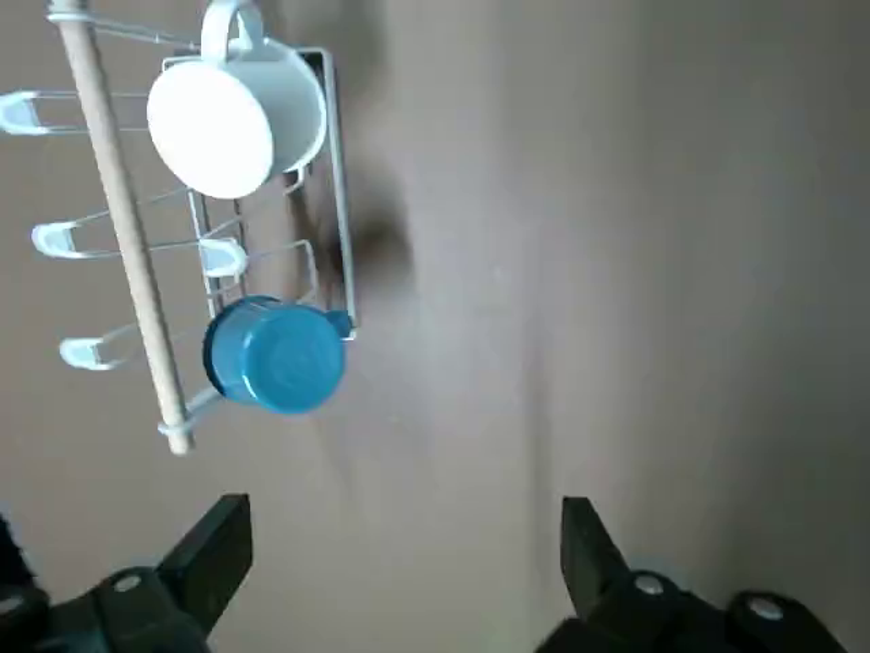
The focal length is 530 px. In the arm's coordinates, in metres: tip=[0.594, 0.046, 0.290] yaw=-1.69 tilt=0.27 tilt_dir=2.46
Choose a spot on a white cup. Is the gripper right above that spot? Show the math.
White cup: pixel (234, 114)
Where the gripper would land: (486, 272)
Gap right in the picture ≈ -0.110 m
Gap up in the picture ≈ 0.113 m
Picture right, in the arm's axes = (cos(yaw), sin(yaw)) = (cos(-1.69), sin(-1.69)) = (-0.119, -0.993)
Picture up, in the arm's axes = (-sin(yaw), cos(yaw)) = (0.993, -0.119)
Move = gap right * picture right + gap up * picture up = -0.110 * (-0.119, -0.993) + 0.113 * (0.993, -0.119) = (0.125, 0.096) m
Target = tip + move = (0.594, 0.046) + (0.125, 0.096) = (0.719, 0.142) m
Distance to move = sqrt(0.125^2 + 0.096^2) = 0.158 m
Lined up (within 0.02 m)? 0.158 >= 0.02, so no
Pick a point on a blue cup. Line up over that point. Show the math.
Blue cup: pixel (275, 357)
Where the gripper would land: (486, 272)
Gap right in the picture ≈ -0.105 m
Gap up in the picture ≈ -0.014 m
Picture right, in the arm's axes = (cos(yaw), sin(yaw)) = (cos(-1.69), sin(-1.69)) = (-0.119, -0.993)
Picture up, in the arm's axes = (-sin(yaw), cos(yaw)) = (0.993, -0.119)
Move = gap right * picture right + gap up * picture up = -0.105 * (-0.119, -0.993) + (-0.014) * (0.993, -0.119) = (-0.001, 0.106) m
Target = tip + move = (0.594, 0.046) + (-0.001, 0.106) = (0.593, 0.152) m
Distance to move = sqrt((-0.001)^2 + 0.106^2) = 0.106 m
Already lined up (within 0.02 m)? 0.106 >= 0.02, so no
